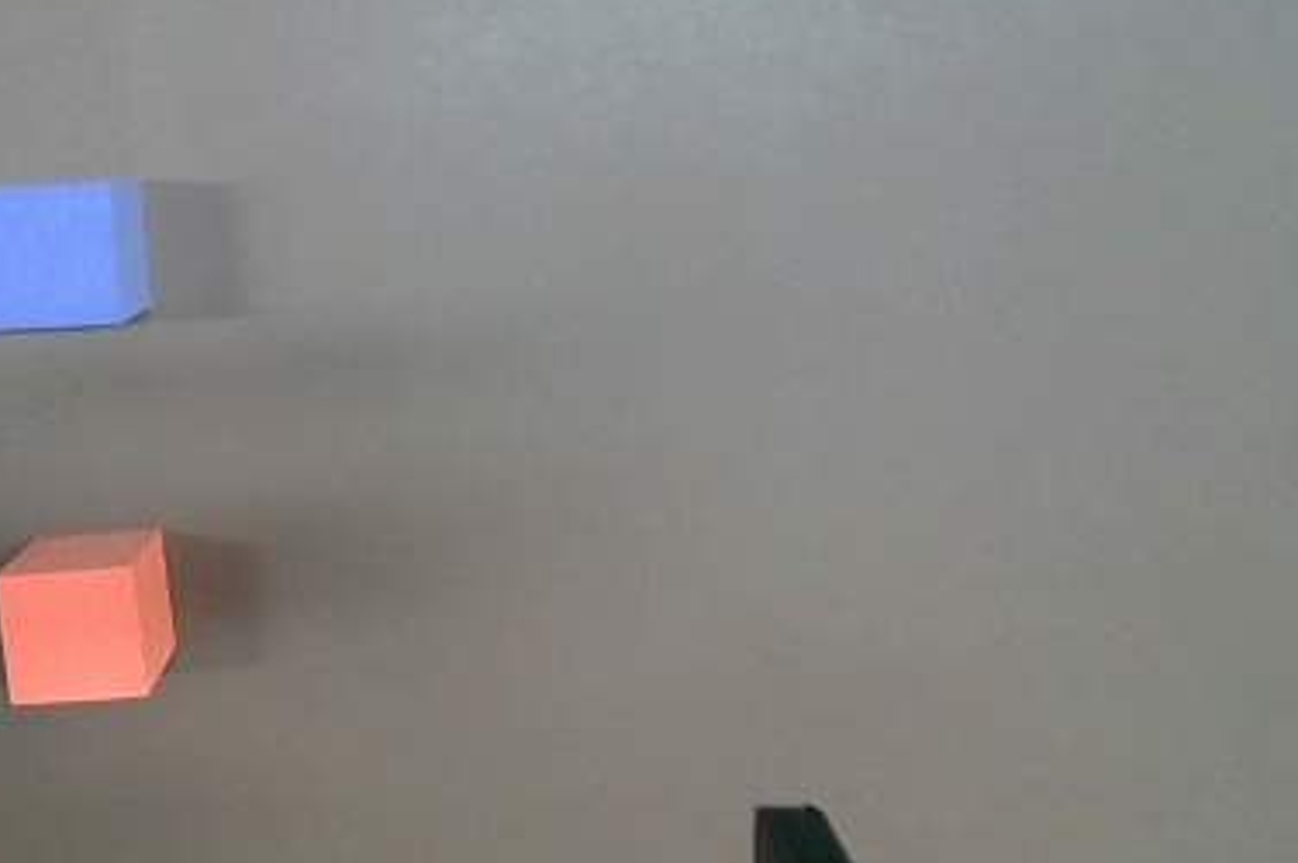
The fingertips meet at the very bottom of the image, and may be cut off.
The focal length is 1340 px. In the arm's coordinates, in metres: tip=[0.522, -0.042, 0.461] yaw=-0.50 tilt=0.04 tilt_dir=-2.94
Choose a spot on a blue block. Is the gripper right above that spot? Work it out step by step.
Blue block: at (63, 264)
Spot straight below the gripper: (445, 336)
Offset right in the picture ≈ -0.157 m
Offset up in the picture ≈ 0.042 m
Picture right, in the arm's axes = (cos(yaw), sin(yaw)) = (cos(-0.50), sin(-0.50)) = (0.878, -0.479)
Picture up, in the arm's axes = (-sin(yaw), cos(yaw)) = (0.479, 0.878)
Move = offset right × picture right + offset up × picture up = -0.157 × (0.878, -0.479) + 0.042 × (0.479, 0.878) = (-0.118, 0.112) m
New position = tip + move = (0.522, -0.042) + (-0.118, 0.112) = (0.404, 0.070) m
Length of the move = √((-0.118)² + 0.112²) = 0.163 m
Lined up (within 0.02 m)? 0.163 ≥ 0.02, so no
